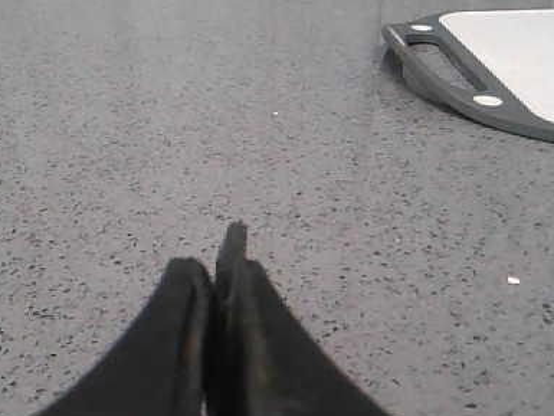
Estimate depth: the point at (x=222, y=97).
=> Around 42.6 centimeters.
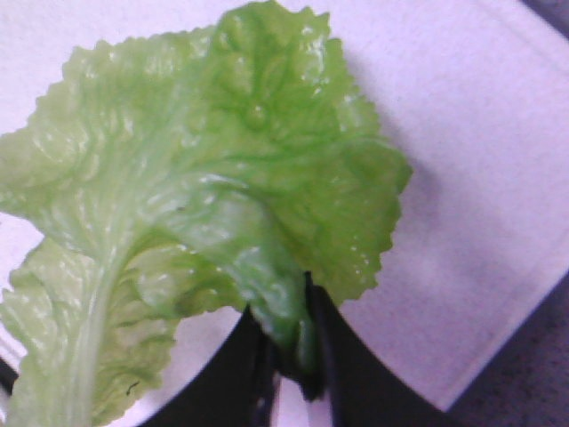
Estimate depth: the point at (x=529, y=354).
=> Around 17.5 centimeters.
